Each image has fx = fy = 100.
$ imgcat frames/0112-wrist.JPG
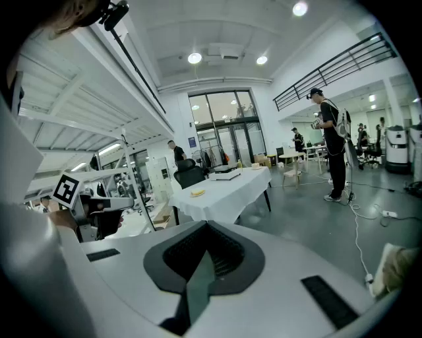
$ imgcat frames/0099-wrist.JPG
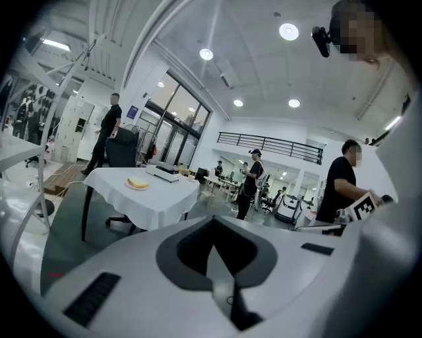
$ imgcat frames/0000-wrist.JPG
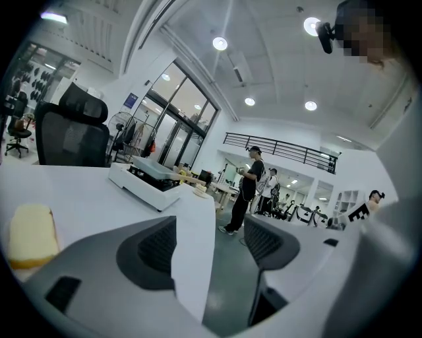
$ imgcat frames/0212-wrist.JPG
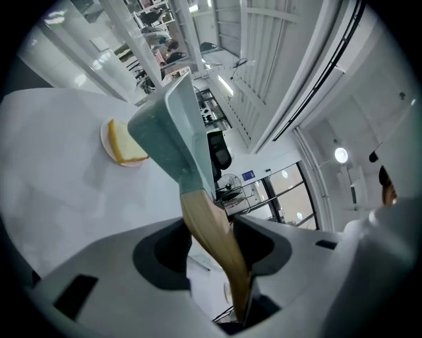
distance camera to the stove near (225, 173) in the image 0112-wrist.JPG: 1.1 meters
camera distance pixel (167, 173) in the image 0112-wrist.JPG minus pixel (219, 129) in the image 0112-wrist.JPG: -0.9 meters
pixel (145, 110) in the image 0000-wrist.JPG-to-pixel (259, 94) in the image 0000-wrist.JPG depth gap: 0.9 meters
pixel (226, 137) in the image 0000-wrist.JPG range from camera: 6.2 meters
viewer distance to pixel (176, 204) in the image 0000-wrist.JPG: 0.5 meters
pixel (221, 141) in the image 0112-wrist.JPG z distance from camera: 4.8 meters
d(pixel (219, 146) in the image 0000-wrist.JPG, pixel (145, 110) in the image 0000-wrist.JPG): 4.4 meters
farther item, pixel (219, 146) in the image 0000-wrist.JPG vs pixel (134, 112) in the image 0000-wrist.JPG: pixel (219, 146) in the image 0000-wrist.JPG
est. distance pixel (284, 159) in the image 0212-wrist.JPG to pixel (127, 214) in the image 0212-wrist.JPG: 4.7 meters
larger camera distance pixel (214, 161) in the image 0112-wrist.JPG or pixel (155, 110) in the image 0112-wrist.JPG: pixel (214, 161) in the image 0112-wrist.JPG
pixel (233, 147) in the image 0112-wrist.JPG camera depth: 4.9 meters
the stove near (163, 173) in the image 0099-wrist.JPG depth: 1.0 meters
